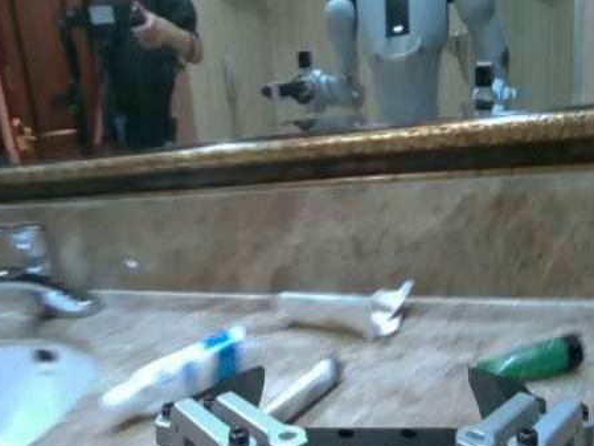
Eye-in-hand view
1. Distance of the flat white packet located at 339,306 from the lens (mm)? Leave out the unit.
517
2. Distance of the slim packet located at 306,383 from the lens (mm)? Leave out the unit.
422
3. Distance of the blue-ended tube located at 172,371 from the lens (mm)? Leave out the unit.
452
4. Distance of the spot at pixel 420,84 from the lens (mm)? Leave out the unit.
1259
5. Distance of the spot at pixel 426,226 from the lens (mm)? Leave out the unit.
554
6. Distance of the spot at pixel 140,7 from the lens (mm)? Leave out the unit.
1338
